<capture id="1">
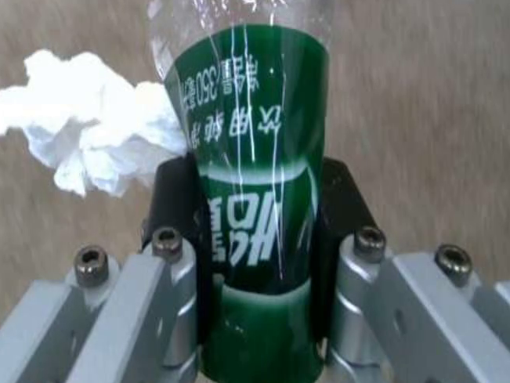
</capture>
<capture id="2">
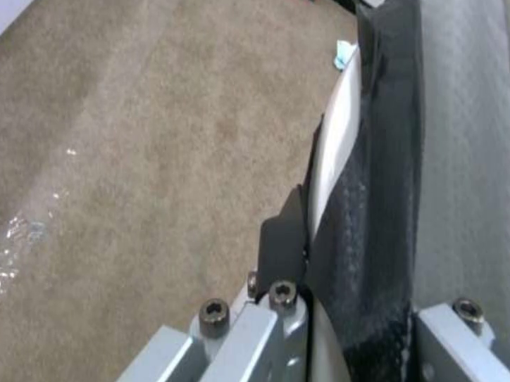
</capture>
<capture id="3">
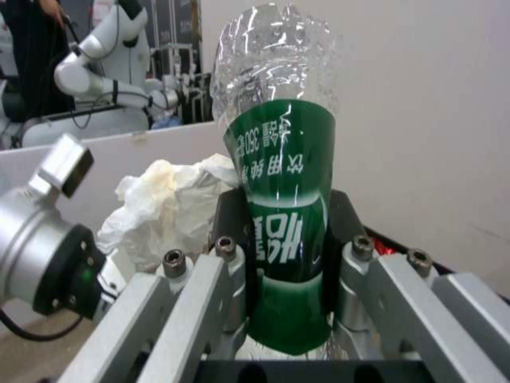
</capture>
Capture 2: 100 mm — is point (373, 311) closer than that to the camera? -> yes
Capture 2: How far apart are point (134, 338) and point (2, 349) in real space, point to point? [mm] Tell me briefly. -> 144 mm or so.
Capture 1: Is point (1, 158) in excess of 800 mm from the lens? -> no
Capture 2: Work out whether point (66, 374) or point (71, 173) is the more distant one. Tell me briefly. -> I think point (71, 173).
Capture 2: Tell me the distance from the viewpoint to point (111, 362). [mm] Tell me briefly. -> 450 mm.
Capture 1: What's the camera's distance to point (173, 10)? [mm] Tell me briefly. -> Close to 105 mm.
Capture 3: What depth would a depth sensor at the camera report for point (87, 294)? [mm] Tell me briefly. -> Roughly 233 mm.
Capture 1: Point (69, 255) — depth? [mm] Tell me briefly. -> 351 mm from the camera.
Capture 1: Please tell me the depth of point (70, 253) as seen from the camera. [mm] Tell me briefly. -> Depth: 352 mm.
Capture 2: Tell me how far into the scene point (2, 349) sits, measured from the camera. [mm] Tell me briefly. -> 419 mm, roughly.
